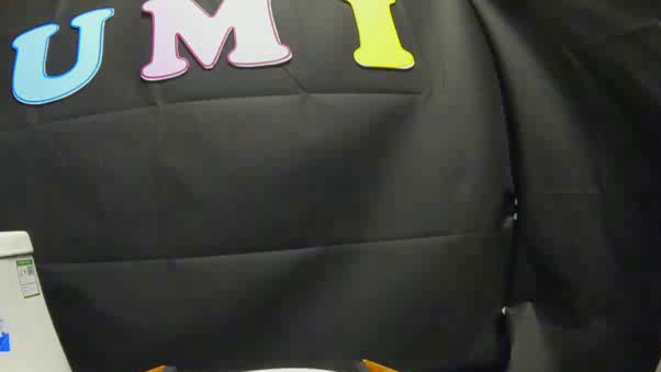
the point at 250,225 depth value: 72.1 cm
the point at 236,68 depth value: 73.1 cm
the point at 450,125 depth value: 83.0 cm
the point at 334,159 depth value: 76.6 cm
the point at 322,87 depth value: 76.4 cm
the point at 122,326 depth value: 63.5 cm
